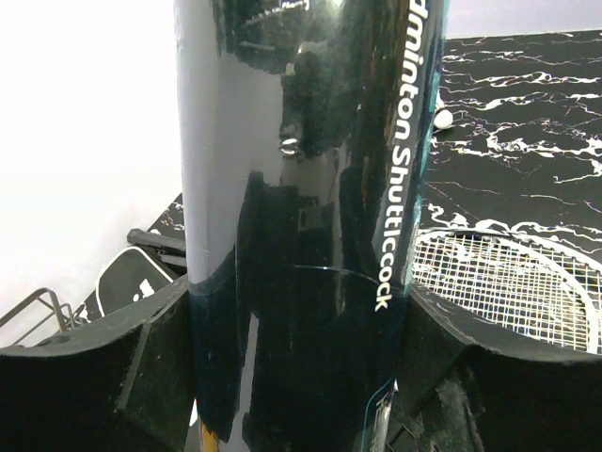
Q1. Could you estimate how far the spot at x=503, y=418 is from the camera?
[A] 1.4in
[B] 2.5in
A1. B

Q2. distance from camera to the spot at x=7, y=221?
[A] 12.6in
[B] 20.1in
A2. B

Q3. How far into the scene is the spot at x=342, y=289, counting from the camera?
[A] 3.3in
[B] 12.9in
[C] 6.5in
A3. A

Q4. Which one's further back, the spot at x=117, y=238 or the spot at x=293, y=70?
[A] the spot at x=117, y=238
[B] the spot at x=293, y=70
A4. A

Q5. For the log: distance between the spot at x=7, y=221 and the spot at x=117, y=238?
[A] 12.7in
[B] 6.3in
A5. B

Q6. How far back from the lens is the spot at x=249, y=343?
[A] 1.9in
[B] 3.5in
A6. B

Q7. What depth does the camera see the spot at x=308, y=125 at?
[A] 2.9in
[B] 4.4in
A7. A

